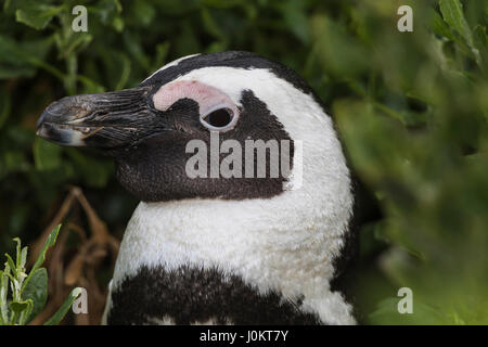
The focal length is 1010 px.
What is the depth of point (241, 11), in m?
0.675
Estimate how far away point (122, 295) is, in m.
0.501
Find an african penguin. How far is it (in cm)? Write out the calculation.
Position in the image: (219, 214)
Opposite edges: (139, 86), (315, 322)
Size in the image = sqrt((315 - 139)^2 + (322 - 86)^2) = 294 px
Real size ≈ 14.2 cm
Distance from the camera = focal length * real size / size in the image = 1010 * 14.2 / 294 = 48.8 cm
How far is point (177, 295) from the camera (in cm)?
47.7
